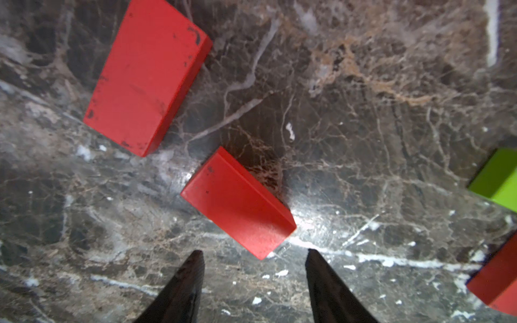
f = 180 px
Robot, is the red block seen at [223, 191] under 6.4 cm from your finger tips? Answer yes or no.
yes

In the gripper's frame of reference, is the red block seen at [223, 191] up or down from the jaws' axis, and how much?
up by 3.1 cm

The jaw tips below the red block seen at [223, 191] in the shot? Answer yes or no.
yes

